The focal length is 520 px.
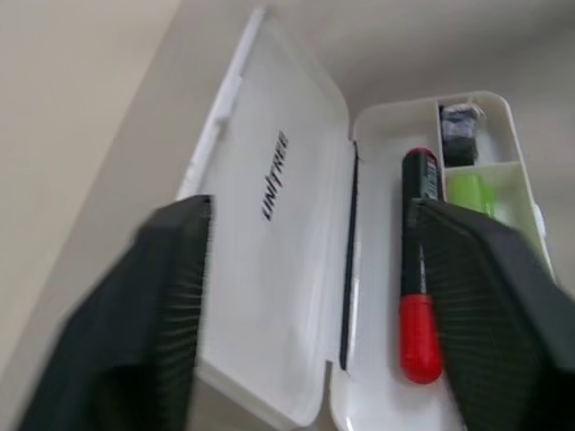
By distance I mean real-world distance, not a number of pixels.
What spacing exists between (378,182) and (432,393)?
0.378 feet

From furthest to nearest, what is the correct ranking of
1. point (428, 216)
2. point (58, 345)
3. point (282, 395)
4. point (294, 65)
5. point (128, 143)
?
point (128, 143) > point (294, 65) > point (282, 395) > point (428, 216) > point (58, 345)

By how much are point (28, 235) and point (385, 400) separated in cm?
26.4

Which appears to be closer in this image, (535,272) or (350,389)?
(535,272)

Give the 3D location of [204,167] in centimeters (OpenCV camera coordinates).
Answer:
(-2.7, -1.6, 16.5)

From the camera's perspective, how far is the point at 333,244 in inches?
9.62

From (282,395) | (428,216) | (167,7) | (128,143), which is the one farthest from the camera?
(167,7)

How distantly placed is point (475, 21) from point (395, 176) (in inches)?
6.37

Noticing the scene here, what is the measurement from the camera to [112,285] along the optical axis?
0.234 ft

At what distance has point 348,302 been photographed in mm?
232

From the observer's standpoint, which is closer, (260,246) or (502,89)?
(260,246)

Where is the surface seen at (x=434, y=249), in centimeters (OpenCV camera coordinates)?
(2.6, 0.6, 9.3)

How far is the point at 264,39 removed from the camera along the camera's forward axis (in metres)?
0.23

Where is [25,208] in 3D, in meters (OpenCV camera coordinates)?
(-0.190, -0.005, 0.369)

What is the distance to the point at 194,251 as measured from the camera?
8.6 cm

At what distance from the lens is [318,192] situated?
25.1 cm

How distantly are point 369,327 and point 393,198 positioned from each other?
74 millimetres

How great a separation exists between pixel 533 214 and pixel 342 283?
90 mm

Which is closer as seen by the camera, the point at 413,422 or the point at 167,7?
the point at 413,422

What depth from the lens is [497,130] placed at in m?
0.28

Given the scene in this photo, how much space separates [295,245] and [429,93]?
6.19 inches

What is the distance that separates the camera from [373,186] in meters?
0.28

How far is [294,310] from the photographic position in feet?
0.67
